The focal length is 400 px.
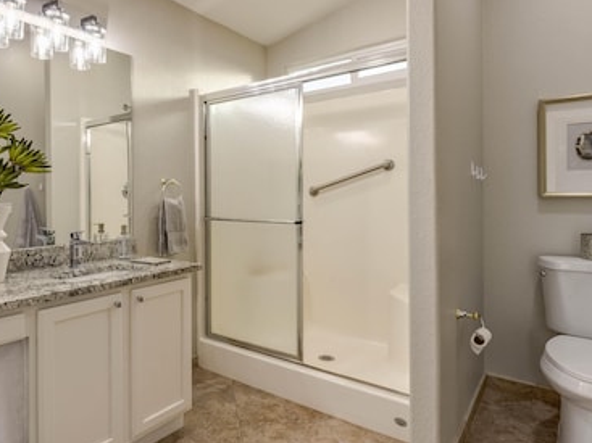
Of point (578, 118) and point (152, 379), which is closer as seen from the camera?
point (152, 379)

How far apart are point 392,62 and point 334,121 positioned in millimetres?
1060

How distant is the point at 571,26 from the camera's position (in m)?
2.22

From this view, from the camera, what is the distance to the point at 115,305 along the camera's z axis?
156 cm

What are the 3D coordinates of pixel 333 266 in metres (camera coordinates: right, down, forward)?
(0.26, 0.33, 3.07)

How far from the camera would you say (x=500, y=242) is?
2.47 meters

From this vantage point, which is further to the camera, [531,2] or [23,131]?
[531,2]

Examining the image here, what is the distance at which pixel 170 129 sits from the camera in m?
2.50

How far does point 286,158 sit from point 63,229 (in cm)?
127

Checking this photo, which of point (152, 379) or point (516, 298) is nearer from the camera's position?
point (152, 379)

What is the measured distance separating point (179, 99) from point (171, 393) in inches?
69.4

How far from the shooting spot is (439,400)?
63.0 inches

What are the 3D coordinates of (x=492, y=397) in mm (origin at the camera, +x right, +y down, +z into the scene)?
(1100, 990, 2447)

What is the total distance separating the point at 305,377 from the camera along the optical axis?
7.36 ft

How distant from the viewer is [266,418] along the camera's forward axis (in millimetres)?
2131

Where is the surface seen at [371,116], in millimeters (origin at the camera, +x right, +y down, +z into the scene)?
(519, -748, 2845)

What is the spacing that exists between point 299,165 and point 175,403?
1397 mm

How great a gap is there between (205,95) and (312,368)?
1831mm

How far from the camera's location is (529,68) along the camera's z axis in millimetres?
2329

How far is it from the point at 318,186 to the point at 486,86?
1.25 m

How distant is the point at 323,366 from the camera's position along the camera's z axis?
234 cm
